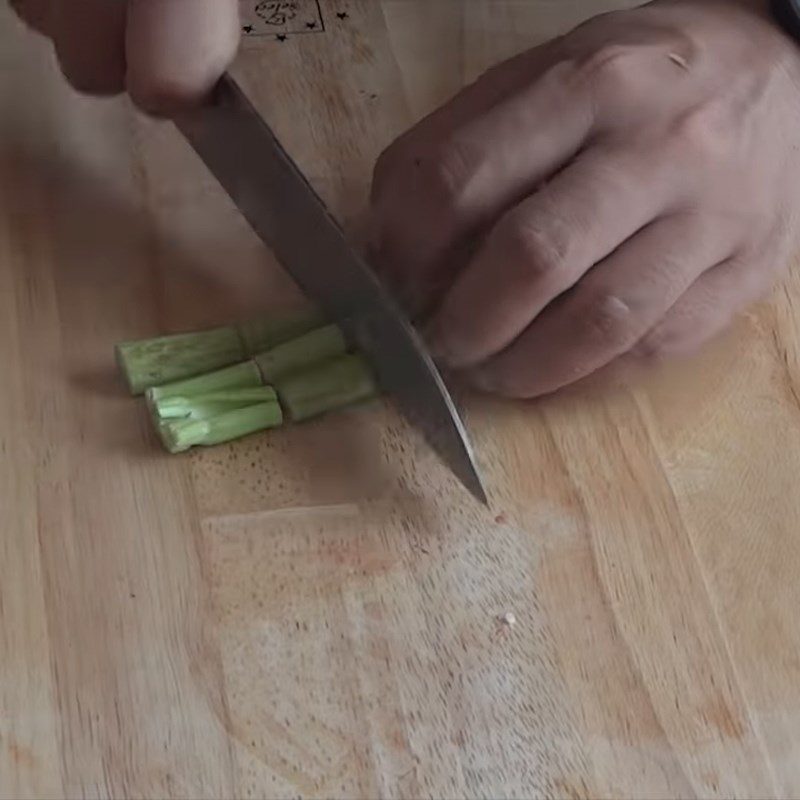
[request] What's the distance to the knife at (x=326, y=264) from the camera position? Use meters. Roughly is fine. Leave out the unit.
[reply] 0.58
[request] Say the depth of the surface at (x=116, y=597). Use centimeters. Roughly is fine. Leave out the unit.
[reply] 53
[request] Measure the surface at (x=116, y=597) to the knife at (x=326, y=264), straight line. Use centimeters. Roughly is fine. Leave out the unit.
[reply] 11
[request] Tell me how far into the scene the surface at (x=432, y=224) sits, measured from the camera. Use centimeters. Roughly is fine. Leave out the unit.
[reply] 56
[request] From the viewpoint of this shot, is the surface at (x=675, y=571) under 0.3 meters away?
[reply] No
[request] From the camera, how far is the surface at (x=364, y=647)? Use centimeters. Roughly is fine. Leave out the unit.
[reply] 53
